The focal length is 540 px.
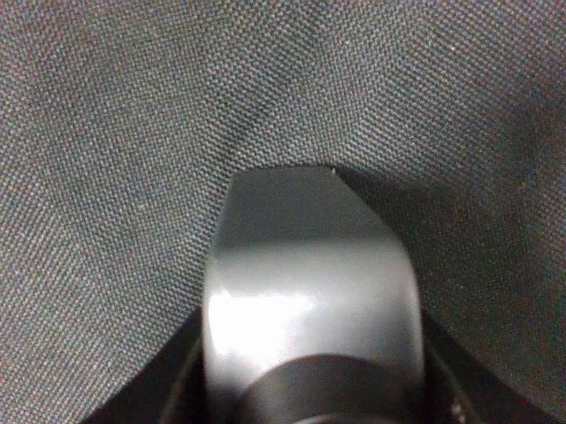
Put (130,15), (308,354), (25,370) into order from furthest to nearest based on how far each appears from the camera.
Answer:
(25,370)
(130,15)
(308,354)

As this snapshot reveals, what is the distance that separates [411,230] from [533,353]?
65 millimetres

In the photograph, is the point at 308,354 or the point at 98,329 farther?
the point at 98,329

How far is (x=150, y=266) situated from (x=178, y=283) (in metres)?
0.011

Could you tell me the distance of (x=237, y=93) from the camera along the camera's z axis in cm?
17.3

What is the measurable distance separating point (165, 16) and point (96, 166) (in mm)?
53

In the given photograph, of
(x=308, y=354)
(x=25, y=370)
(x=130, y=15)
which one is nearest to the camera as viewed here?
(x=308, y=354)

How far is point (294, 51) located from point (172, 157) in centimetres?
5.2

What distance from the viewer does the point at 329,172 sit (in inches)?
6.65

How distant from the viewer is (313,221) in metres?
0.108

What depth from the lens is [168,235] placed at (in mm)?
183

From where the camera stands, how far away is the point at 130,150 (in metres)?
0.176

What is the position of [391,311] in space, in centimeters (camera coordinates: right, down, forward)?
(1.8, 1.7, 8.8)

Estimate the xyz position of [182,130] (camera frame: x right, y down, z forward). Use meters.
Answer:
(-0.033, -0.026, 0.175)

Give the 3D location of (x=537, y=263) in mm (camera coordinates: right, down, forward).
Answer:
(88, 19, 187)

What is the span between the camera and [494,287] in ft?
0.619

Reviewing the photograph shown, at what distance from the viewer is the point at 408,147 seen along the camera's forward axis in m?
0.178

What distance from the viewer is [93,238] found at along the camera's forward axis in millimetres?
181

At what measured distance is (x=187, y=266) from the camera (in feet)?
0.606

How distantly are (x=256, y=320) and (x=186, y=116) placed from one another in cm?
10.5

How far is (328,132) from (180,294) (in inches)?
2.96

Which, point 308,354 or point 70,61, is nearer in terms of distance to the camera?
point 308,354

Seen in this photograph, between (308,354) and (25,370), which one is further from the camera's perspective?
(25,370)
